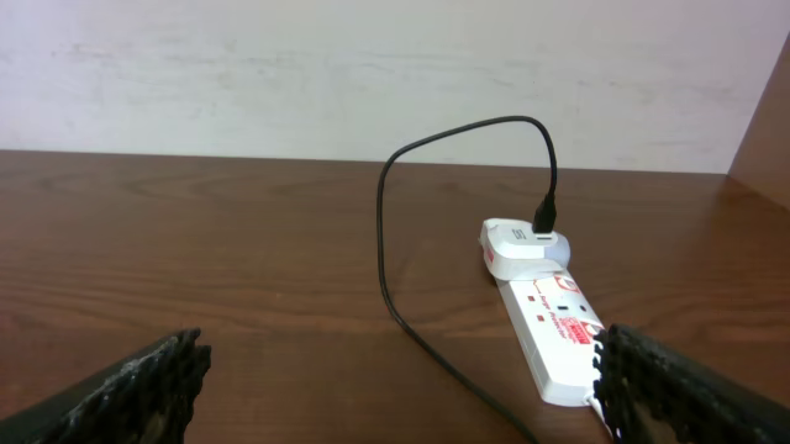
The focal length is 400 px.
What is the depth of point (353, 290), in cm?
36.6
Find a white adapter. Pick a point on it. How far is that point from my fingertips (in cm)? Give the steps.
Where the fingertips would meet: pixel (390, 367), depth ~ 9.5 cm
White adapter: pixel (556, 321), depth ~ 29.6 cm
Ahead = object depth - fingertip depth = 29.6 - 9.5 = 20.1 cm
Right of the fingertips ~ 12.3 cm
Down from the fingertips ~ 4.0 cm
Total distance = sqrt(ahead**2 + right**2 + down**2) = sqrt(20.1**2 + 12.3**2 + 4.0**2) = 23.9 cm
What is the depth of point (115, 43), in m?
0.526
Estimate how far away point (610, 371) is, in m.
0.090
